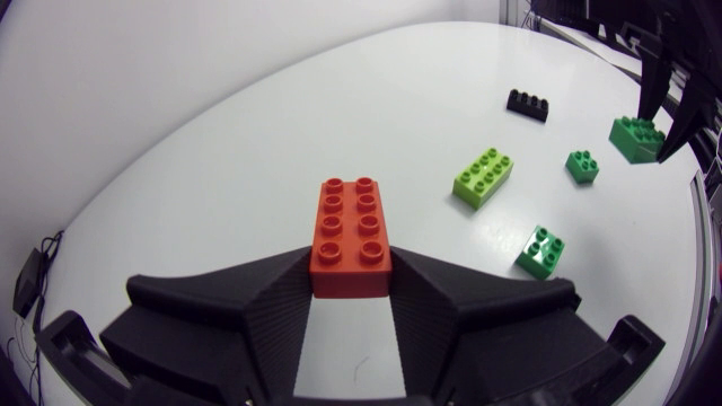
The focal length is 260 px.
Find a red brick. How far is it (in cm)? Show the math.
Position in the image: (352, 236)
Edges: (314, 237), (387, 237)
Apparent span = 387 - 314 = 73 px
Real span: about 3.1 cm
Distance = focal length * real span / apparent span = 260 * 3.1 / 73 = 11.0 cm
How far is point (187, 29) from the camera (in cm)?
37.2
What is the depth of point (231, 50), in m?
0.463
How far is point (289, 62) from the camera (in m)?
0.573
